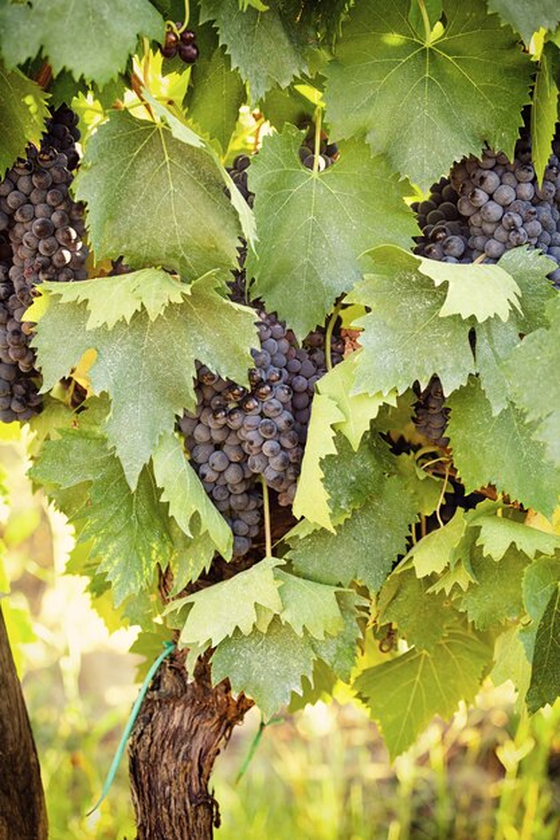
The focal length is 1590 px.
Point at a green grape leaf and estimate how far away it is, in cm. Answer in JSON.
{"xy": [147, 361], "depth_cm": 96.5}
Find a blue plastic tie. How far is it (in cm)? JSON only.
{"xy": [132, 723], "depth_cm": 116.1}
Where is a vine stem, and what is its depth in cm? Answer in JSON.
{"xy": [266, 517], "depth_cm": 102.9}
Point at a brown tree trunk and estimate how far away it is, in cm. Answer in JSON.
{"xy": [180, 752], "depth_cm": 114.3}
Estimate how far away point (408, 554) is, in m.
1.035
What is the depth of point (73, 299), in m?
0.952
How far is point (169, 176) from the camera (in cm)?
96.3
